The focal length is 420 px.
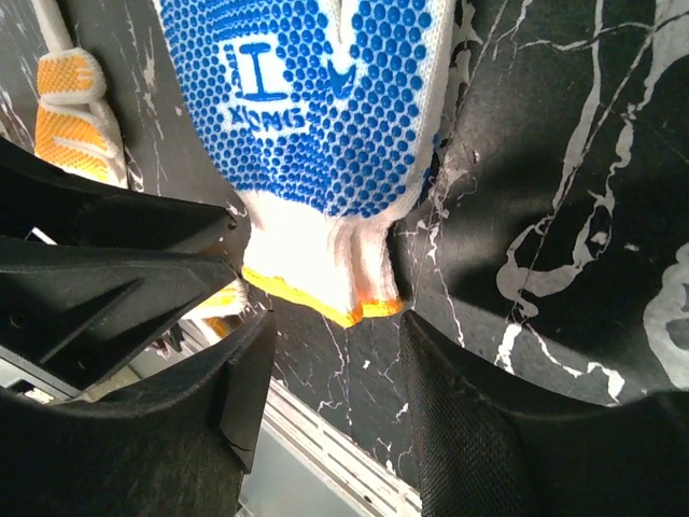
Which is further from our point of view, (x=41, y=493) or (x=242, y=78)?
(x=242, y=78)

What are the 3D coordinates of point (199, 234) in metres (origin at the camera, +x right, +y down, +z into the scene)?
(-0.072, -0.014, 0.207)

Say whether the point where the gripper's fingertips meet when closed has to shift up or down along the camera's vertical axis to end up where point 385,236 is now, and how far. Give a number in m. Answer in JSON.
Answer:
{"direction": "up", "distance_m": 0.029}

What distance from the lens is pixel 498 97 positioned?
0.107m

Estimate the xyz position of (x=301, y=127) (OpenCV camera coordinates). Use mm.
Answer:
(-14, -45, 141)

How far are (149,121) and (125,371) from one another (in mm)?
677

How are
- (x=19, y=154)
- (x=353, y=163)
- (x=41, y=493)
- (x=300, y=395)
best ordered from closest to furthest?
(x=41, y=493), (x=353, y=163), (x=19, y=154), (x=300, y=395)

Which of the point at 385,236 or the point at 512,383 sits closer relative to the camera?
the point at 512,383

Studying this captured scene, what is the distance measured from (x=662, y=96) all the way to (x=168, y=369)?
11.7 centimetres

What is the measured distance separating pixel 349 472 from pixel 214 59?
0.285 metres

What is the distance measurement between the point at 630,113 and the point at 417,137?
0.049 m

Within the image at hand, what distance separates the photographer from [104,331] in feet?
0.580

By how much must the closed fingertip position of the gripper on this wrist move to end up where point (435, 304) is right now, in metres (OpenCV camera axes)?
(0.037, -0.004, 0.011)

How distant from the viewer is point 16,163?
0.588ft

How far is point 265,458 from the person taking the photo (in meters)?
0.446

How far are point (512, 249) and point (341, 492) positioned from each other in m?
0.293

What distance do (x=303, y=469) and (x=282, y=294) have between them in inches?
10.18

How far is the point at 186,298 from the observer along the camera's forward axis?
17.8cm

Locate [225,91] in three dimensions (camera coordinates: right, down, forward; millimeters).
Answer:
(-44, -64, 156)

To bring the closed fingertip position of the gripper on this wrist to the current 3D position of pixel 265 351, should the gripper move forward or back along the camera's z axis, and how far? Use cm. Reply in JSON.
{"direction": "back", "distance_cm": 2.5}

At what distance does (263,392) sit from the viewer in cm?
12.2

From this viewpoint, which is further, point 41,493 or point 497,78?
point 497,78

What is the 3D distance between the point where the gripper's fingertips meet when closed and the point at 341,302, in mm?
11

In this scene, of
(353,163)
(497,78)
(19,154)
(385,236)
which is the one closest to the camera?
(497,78)

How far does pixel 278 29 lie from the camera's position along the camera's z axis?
0.403 ft

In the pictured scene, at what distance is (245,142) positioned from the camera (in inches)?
6.50

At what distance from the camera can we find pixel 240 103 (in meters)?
0.154
